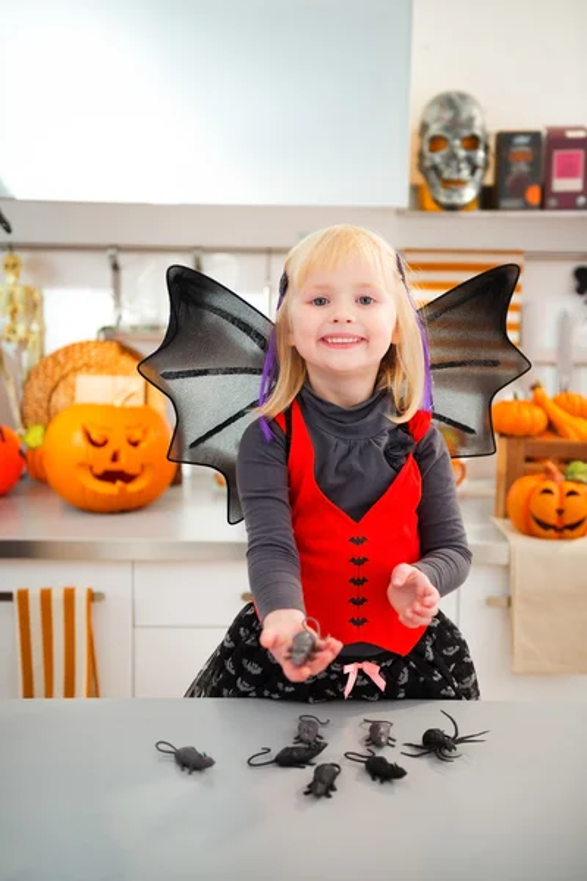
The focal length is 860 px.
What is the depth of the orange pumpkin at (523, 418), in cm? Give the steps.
Edges: (492, 418), (547, 418)
Real size ~ 10.9 cm
Size in the image = 547 - 492 = 55 px
Depth = focal length * real size / size in the image = 860 * 10.9 / 55 = 170.4 cm
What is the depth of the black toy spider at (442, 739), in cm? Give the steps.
Edges: (401, 752), (487, 731)
Real size ~ 7.2 cm
Size in the image = sqrt((487 - 401)**2 + (752 - 731)**2) = 89 px
Depth = focal length * real size / size in the image = 860 * 7.2 / 89 = 69.6 cm
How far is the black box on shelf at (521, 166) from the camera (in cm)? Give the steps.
Edges: (518, 131), (517, 210)
Real size ~ 17.4 cm
Size in the image = sqrt((518 - 517)**2 + (210 - 131)**2) = 79 px
Depth = focal length * real size / size in the image = 860 * 17.4 / 79 = 189.4 cm
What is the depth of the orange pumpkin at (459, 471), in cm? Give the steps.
Edges: (454, 458), (459, 486)
Real size ~ 6.3 cm
Size in the image = sqrt((459 - 454)**2 + (486 - 458)**2) = 28 px
Depth = focal length * real size / size in the image = 860 * 6.3 / 28 = 193.5 cm
